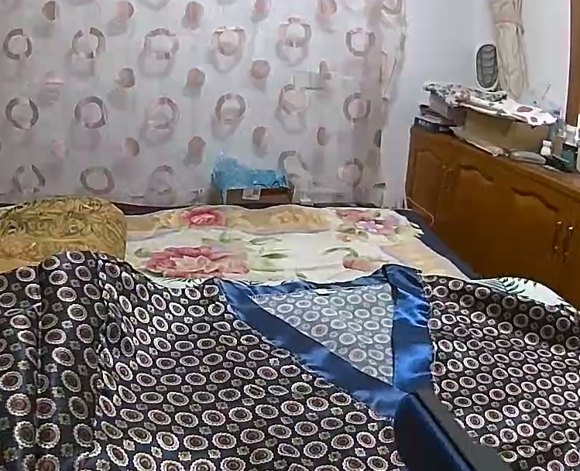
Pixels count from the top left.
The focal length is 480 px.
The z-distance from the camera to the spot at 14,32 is 1.69 m.
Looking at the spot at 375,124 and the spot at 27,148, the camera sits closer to the spot at 27,148.
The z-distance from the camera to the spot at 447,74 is 2.38 m.
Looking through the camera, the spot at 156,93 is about 2.00 m away.
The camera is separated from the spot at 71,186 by 2.00 m.
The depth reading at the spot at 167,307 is 0.41 m.
